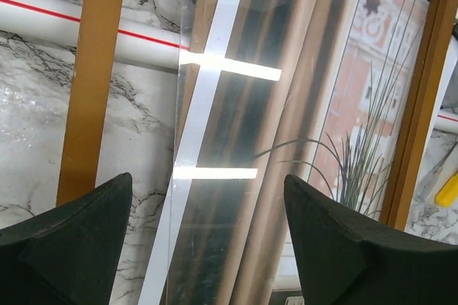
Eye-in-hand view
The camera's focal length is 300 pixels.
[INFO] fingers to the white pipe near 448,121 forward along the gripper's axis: 18.8 cm.
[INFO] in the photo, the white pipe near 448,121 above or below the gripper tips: Above.
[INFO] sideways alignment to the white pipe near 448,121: Right by 30.0 cm.
